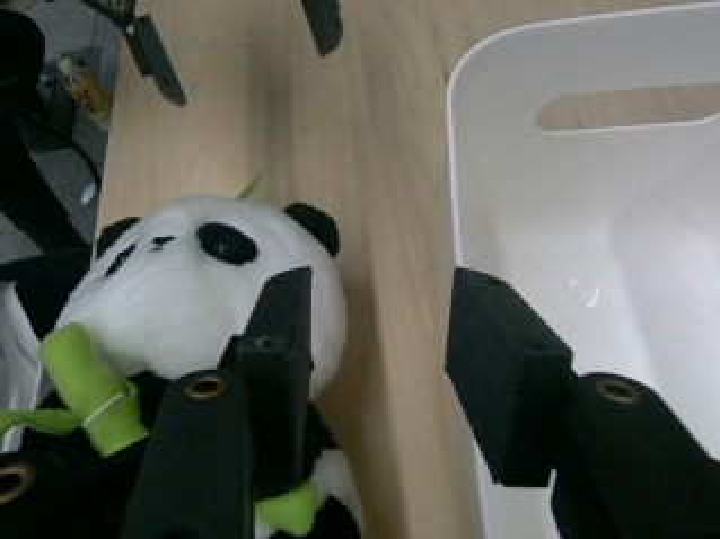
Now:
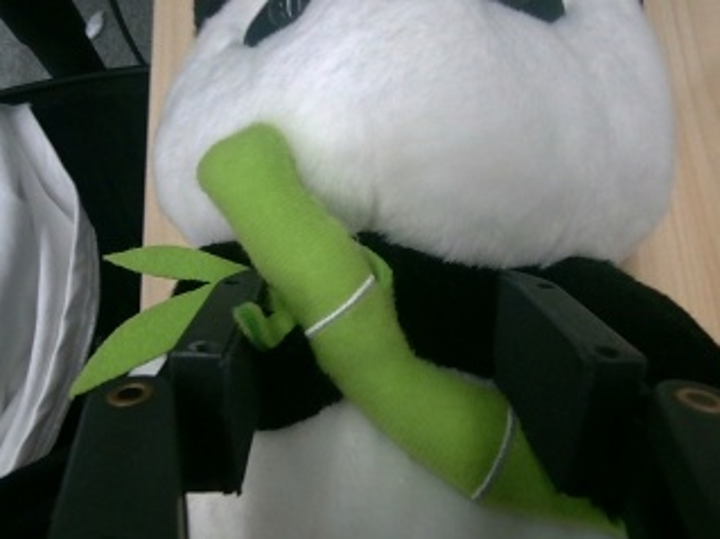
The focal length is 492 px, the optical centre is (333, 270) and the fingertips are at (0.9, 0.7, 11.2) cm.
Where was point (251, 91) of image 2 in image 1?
[89, 304]
